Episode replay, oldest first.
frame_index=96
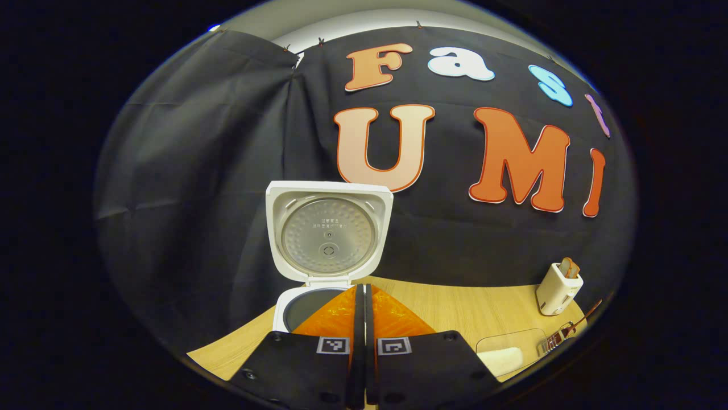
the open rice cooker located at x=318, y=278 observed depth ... 38.7 cm
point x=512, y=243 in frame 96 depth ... 42.1 cm
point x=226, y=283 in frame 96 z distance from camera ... 50.8 cm
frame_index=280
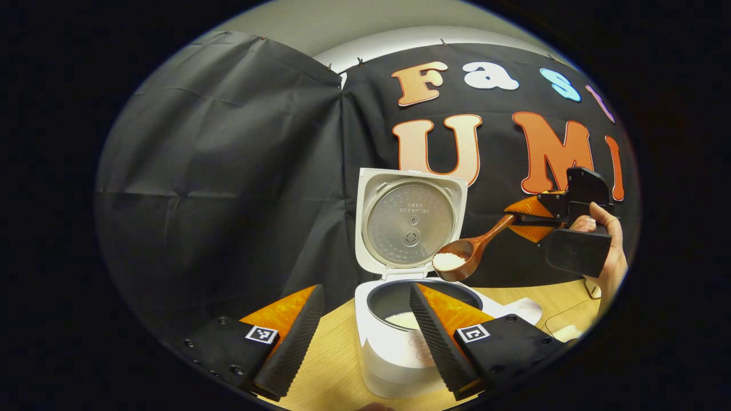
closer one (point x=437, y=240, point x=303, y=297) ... Point x=303, y=297
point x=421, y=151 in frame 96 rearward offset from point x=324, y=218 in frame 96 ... 13.4 cm
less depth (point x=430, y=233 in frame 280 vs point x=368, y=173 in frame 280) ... Point x=368, y=173 in frame 280
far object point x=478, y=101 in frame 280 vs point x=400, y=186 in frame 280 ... Point x=478, y=101 in frame 280
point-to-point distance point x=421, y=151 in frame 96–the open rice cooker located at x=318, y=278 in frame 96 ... 45.9 cm
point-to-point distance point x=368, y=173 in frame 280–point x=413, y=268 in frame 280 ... 26.2 cm
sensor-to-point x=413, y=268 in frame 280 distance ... 39.4 cm
